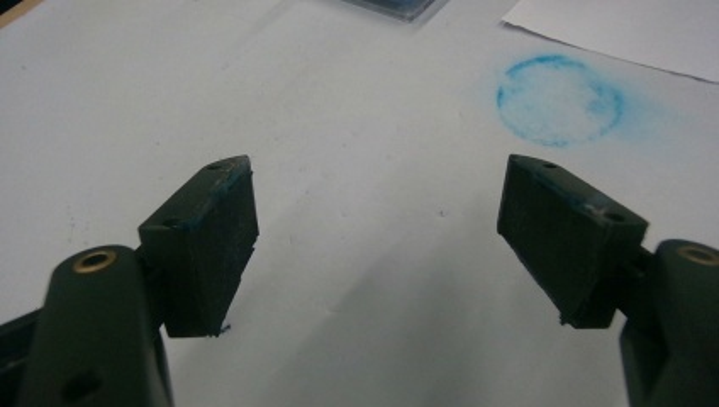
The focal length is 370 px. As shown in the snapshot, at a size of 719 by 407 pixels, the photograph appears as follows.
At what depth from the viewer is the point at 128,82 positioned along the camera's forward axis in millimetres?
221

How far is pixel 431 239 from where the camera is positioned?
129 millimetres

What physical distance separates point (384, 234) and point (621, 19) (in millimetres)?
143

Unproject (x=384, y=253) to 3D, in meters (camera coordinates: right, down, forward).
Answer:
(0.009, 0.017, 0.130)

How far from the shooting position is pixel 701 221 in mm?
113

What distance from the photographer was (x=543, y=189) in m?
0.084

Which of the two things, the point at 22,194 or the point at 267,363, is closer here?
the point at 267,363

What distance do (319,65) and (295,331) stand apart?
13.2 centimetres

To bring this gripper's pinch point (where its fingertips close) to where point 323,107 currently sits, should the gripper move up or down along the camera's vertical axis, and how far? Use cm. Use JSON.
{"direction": "up", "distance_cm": 4.1}

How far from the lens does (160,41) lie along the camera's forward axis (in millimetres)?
236

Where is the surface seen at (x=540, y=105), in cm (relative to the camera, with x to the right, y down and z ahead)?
(7.2, -3.9, 14.7)

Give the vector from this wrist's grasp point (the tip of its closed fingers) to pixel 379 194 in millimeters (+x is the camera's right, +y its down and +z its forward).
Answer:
(3, 1, 35)

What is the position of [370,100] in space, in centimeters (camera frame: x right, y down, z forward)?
(0.5, -4.7, 16.8)

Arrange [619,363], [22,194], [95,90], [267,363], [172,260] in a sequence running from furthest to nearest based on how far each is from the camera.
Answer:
[95,90]
[22,194]
[267,363]
[619,363]
[172,260]

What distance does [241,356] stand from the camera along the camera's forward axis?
122 mm

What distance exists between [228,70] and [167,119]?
4.3 centimetres

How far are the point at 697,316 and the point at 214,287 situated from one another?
0.284ft

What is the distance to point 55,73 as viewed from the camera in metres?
0.244

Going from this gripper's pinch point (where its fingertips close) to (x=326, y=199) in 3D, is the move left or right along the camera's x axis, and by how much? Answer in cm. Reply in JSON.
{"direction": "left", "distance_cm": 1.8}

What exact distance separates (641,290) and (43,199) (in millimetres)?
241

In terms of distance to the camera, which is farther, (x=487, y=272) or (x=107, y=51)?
(x=107, y=51)

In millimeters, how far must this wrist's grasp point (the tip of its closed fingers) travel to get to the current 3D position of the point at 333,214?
39

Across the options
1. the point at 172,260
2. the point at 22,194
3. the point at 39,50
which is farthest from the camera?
the point at 39,50

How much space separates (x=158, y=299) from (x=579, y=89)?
6.38 inches

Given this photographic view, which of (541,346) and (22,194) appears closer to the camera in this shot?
(541,346)

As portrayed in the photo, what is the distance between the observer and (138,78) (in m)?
0.220

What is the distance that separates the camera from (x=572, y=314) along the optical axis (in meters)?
0.079
